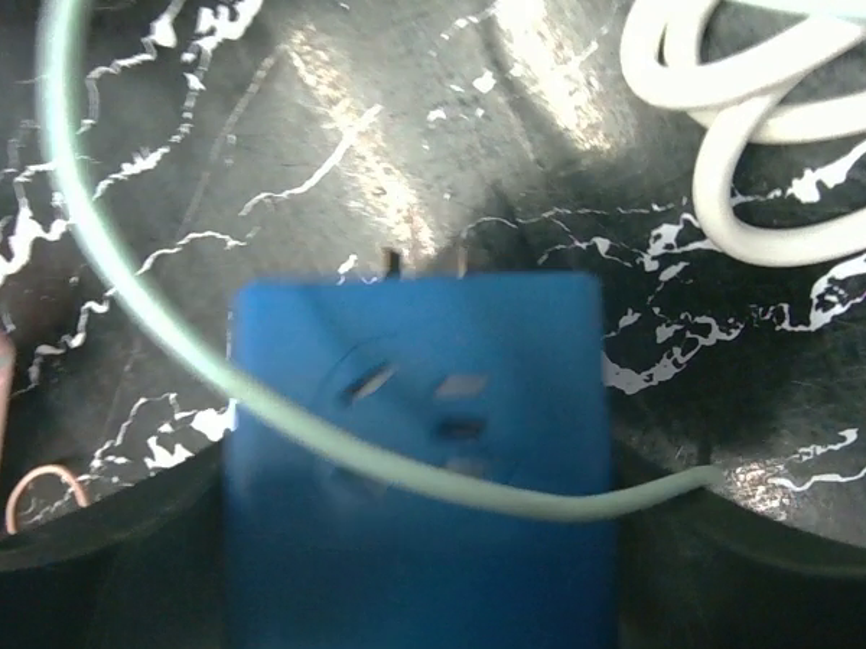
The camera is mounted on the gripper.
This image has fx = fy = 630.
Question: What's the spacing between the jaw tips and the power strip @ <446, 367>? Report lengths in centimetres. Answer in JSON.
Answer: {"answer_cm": 5.6}

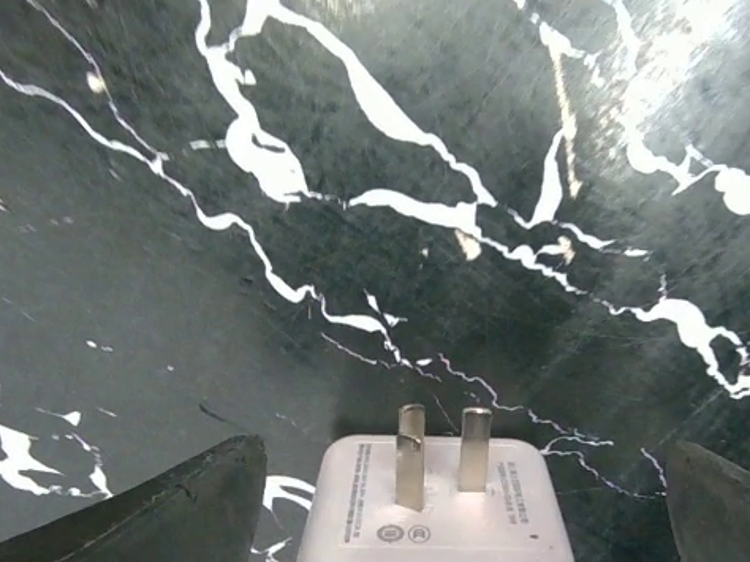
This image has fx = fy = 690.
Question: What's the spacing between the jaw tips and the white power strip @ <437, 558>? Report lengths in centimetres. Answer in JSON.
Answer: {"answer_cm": 2.4}

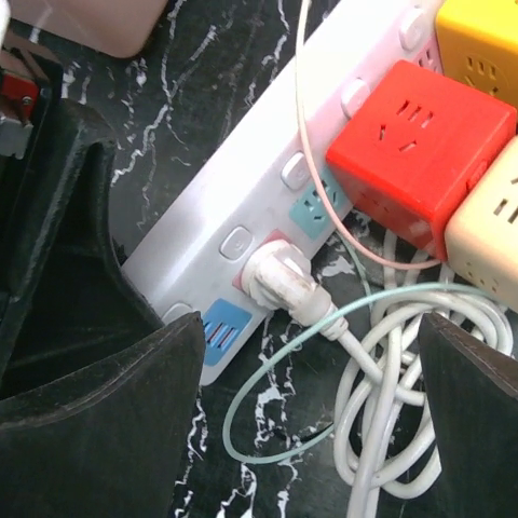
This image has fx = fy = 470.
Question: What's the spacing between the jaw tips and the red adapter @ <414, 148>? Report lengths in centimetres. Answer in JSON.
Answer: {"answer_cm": 8.8}

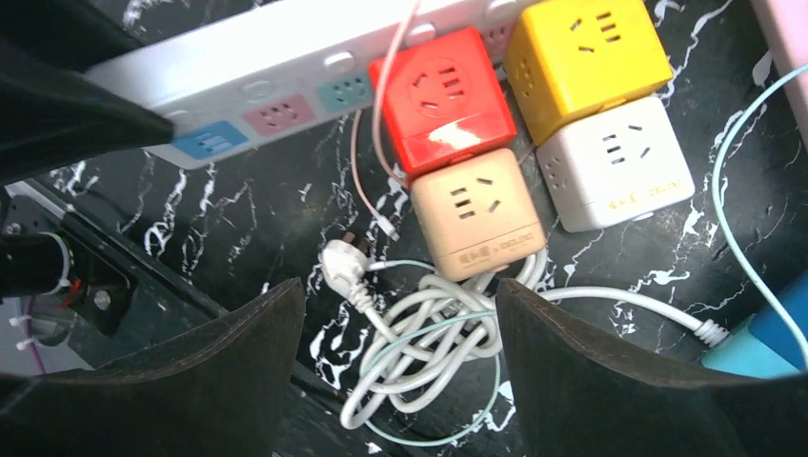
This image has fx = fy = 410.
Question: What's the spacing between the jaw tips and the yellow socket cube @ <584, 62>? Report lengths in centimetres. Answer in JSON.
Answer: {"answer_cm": 14.5}

